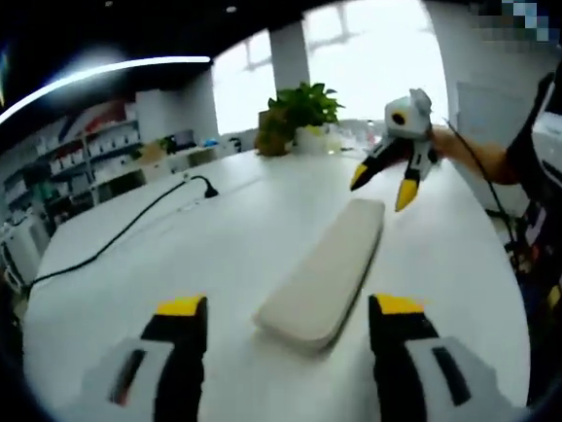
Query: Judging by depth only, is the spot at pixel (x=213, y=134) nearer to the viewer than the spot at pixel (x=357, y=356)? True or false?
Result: false
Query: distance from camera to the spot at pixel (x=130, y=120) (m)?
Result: Around 3.36 meters.
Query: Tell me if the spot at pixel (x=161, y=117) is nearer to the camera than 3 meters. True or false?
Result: false
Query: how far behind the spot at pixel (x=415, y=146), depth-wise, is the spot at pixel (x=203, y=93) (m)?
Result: The spot at pixel (x=203, y=93) sits 3.62 meters further back.
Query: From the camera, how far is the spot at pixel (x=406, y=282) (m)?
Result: Estimated at 0.16 meters.
